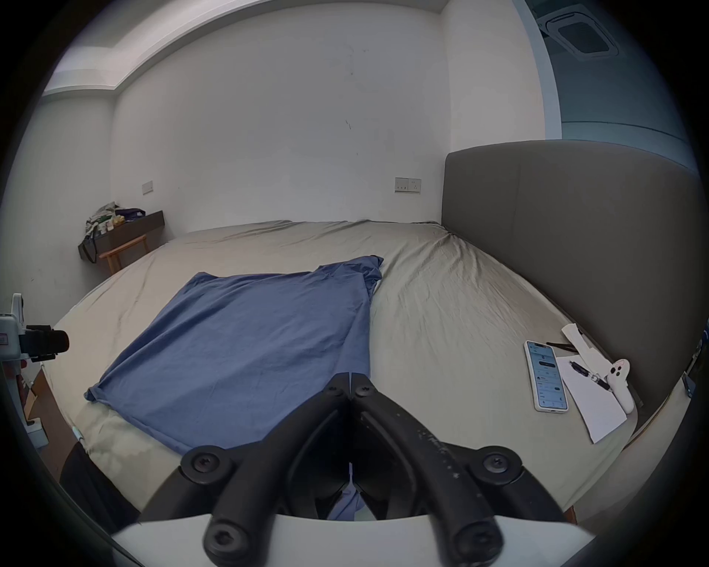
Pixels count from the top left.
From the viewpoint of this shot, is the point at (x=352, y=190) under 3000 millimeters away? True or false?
true
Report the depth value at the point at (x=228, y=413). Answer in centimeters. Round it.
22
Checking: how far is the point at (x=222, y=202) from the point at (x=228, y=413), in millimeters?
1530
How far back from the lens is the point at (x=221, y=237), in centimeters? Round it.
109
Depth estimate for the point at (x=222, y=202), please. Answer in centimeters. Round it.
127
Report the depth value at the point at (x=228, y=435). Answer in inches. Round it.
8
